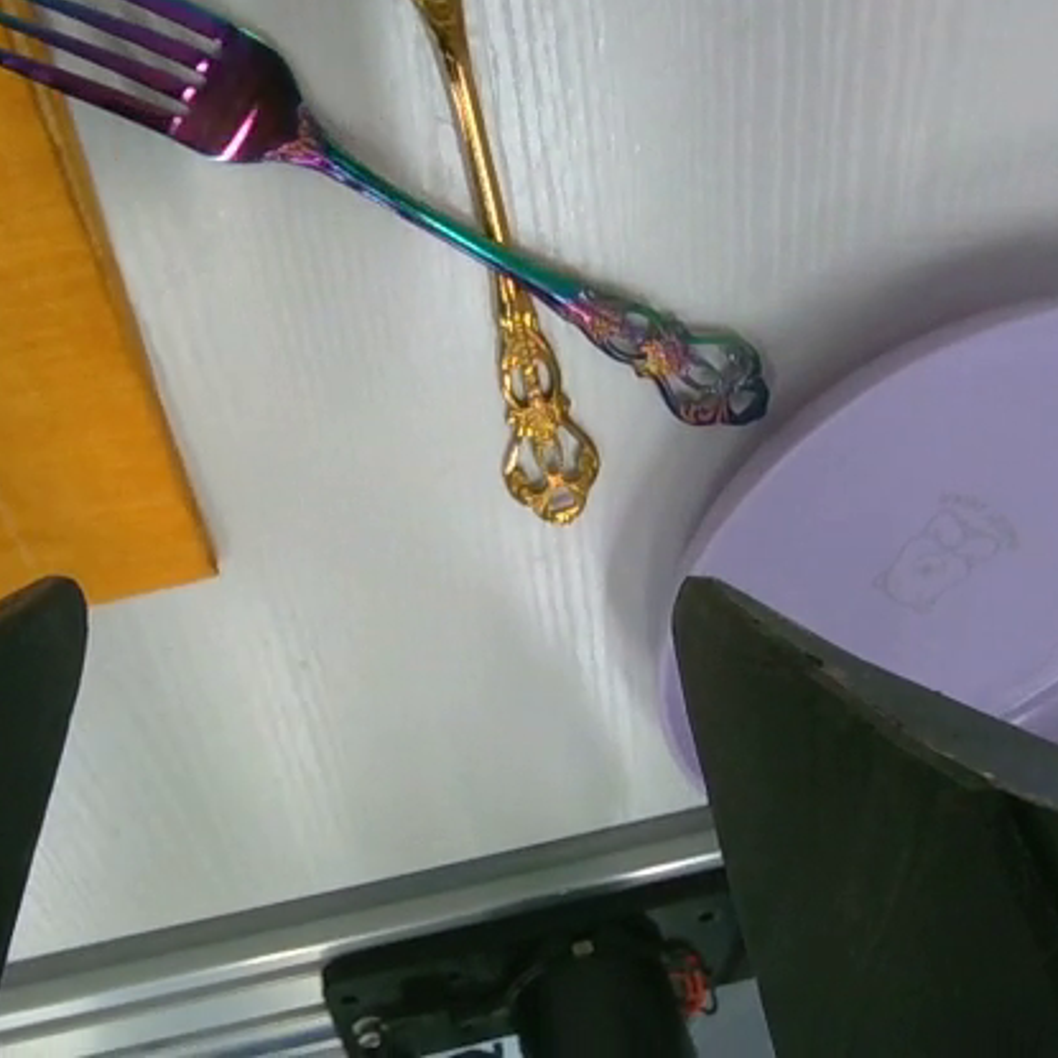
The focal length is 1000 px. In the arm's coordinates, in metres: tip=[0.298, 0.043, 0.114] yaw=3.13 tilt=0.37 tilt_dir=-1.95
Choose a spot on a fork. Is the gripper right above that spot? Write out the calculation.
Fork: pixel (350, 166)
Where the gripper would land: (321, 325)
Error right in the picture ≈ 0.008 m
Error up in the picture ≈ 0.038 m
Picture right, in the arm's axes = (cos(yaw), sin(yaw)) = (cos(3.13), sin(3.13)) = (-1.000, 0.012)
Picture up, in the arm's axes = (-sin(yaw), cos(yaw)) = (-0.012, -1.000)
Move = error right × picture right + error up × picture up = 0.008 × (-1.000, 0.012) + 0.038 × (-0.012, -1.000) = (-0.008, -0.038) m
Goal = tip + move = (0.298, 0.043) + (-0.008, -0.038) = (0.290, 0.005) m
Length of the move = √((-0.008)² + (-0.038)²) = 0.039 m
Lined up (within 0.02 m)? 0.039 ≥ 0.02, so no
